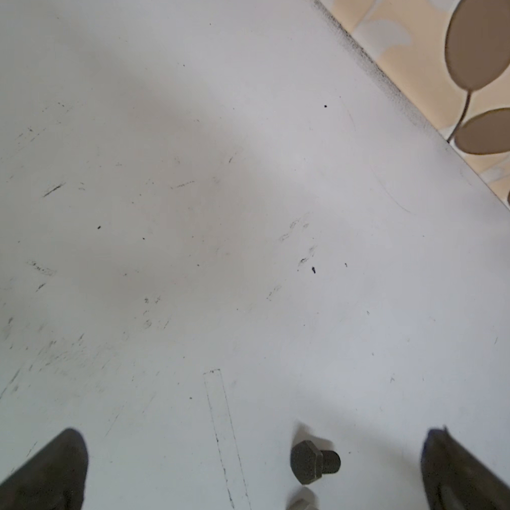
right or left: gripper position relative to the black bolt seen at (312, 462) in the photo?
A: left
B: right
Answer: A
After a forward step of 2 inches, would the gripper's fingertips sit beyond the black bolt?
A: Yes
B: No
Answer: B
